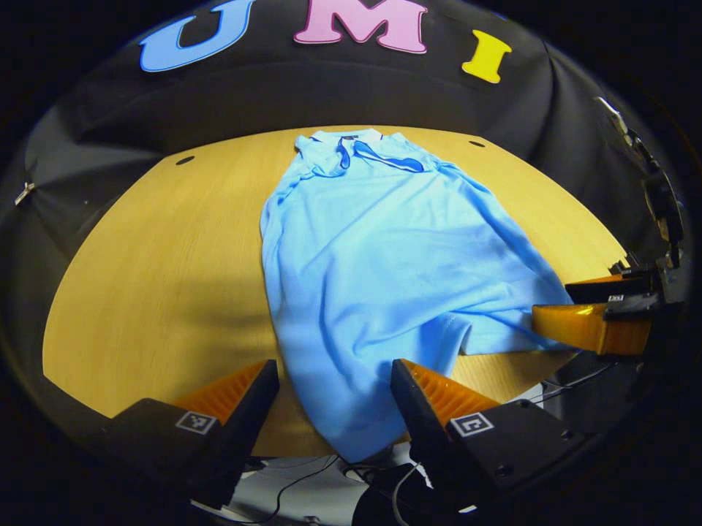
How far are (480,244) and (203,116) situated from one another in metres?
0.69

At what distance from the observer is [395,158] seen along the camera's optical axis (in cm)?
35.4

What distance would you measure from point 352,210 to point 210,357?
215mm

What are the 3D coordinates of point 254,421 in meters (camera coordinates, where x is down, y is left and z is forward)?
(0.085, 0.044, 0.080)

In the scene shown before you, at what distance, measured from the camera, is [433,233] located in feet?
0.77

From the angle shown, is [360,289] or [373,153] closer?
[360,289]

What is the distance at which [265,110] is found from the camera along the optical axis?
0.46 metres

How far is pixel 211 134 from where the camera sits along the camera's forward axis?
470mm

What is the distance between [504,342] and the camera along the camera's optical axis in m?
0.15

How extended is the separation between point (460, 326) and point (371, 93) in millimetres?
655

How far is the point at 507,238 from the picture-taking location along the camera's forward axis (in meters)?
0.23

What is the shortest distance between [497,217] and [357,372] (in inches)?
10.26

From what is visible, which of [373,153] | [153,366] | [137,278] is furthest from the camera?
[373,153]

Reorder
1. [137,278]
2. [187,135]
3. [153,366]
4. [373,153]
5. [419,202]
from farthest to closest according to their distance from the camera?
1. [187,135]
2. [373,153]
3. [419,202]
4. [137,278]
5. [153,366]

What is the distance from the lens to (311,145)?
40.6cm

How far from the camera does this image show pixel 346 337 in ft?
0.49

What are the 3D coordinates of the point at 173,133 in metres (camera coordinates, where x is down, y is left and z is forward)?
(-0.414, 0.477, 0.405)

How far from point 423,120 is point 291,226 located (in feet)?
2.09

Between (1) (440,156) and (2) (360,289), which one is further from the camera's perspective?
(1) (440,156)

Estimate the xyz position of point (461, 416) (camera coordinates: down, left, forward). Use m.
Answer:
(0.072, -0.048, 0.070)

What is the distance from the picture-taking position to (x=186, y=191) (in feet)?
1.00

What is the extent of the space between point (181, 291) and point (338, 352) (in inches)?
6.14

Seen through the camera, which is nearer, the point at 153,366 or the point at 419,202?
the point at 153,366
